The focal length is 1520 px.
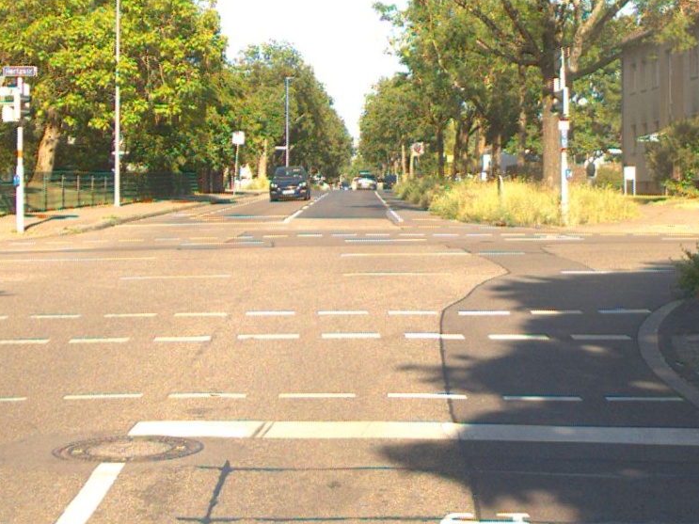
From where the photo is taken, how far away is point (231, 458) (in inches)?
309

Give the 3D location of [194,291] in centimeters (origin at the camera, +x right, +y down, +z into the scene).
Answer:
(-180, 31, 1773)

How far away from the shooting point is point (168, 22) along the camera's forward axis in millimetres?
54409

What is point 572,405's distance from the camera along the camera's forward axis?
9.60 m

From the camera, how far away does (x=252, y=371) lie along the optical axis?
36.4 ft

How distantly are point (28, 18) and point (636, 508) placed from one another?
157ft

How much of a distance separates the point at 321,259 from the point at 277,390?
541 inches

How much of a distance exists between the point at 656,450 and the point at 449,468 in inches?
48.3

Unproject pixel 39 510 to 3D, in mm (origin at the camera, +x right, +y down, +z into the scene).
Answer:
(-1367, 1045, 6854)

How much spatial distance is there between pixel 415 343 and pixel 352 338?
60 cm

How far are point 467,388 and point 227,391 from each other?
1.58 meters

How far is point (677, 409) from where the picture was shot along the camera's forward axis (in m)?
9.34

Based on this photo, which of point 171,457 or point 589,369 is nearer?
point 171,457

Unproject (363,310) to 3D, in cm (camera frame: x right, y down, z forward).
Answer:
(14, 46, 1508)

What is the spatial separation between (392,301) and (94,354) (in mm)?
4516

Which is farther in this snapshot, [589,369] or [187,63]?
[187,63]

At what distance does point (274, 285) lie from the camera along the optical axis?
18.4m

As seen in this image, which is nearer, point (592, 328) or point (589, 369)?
point (589, 369)

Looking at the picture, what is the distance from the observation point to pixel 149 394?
9.94 metres

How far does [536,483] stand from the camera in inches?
287

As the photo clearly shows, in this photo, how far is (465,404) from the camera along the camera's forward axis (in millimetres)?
9583

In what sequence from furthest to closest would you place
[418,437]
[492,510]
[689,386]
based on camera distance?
1. [689,386]
2. [418,437]
3. [492,510]

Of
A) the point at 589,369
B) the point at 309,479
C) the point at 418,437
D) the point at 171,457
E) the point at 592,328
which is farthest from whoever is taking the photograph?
the point at 592,328
